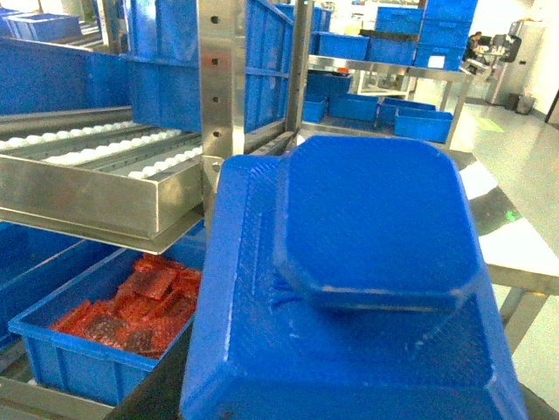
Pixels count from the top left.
In camera coordinates, the spot at (x=256, y=110) has a depth of 970 mm.
Ranking the spot at (x=30, y=171) and the spot at (x=55, y=381) by depth, the farther comes out as the spot at (x=55, y=381).
Along the camera's viewing axis, the spot at (x=238, y=402) is 58 mm out.
Comparing the spot at (x=521, y=258) with the spot at (x=101, y=268), the nearer to the camera is the spot at (x=521, y=258).
Along the camera's viewing axis, the spot at (x=107, y=309) is 898 mm out.
The estimated distance from the spot at (x=521, y=258) to the spot at (x=107, y=309) is 921 mm.
